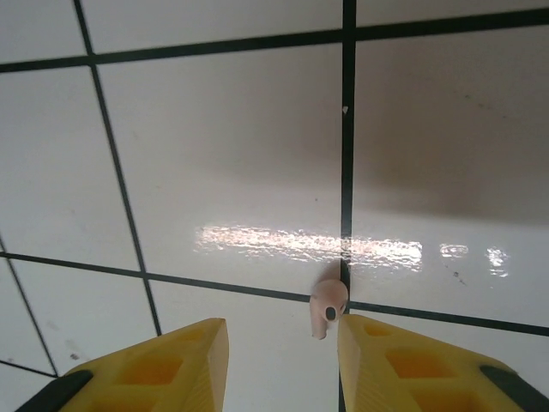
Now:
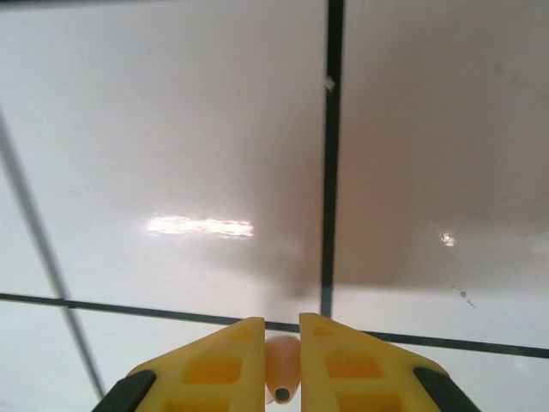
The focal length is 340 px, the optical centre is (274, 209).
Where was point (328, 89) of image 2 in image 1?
[343, 112]
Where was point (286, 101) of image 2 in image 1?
[314, 122]
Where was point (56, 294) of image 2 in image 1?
[139, 269]
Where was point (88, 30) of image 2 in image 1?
[180, 75]
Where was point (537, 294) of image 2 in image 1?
[517, 275]
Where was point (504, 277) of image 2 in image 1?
[488, 260]
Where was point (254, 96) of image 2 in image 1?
[291, 118]
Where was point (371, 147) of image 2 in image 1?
[376, 154]
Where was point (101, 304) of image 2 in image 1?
[171, 276]
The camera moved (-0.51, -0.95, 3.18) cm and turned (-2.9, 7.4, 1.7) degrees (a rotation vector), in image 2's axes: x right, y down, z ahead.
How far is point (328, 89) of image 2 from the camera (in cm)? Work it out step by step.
Same point in image 1: (343, 112)
Lens distortion: small
With the camera's turn undone = (343, 112) rotated by (2.9, -7.4, -1.7) degrees = (296, 94)
Disparity in x = 296 - 328 = -32 px
Pixels from centre = 296 - 274 = 22 px
Depth = (focal length · move right - pixels from centre · move ahead) / disparity = (340 · (-0.51) - 22 · 3.18) / (-32) = (-173.4 - 69.96) / (-32) = -243.36 / (-32) = 7.6 cm
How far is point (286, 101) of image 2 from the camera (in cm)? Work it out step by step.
Same point in image 1: (314, 122)
Lens distortion: small
With the camera's turn undone = (314, 122) rotated by (2.9, -7.4, -1.7) degrees = (267, 103)
Disparity in x = 267 - 286 = -19 px
Pixels from centre = 267 - 274 = -7 px
Depth = (focal length · move right - pixels from centre · move ahead) / disparity = (340 · (-0.51) - (-7) · 3.18) / (-19) = (-173.4 - (-22.26)) / (-19) = -151.14 / (-19) = 8.0 cm
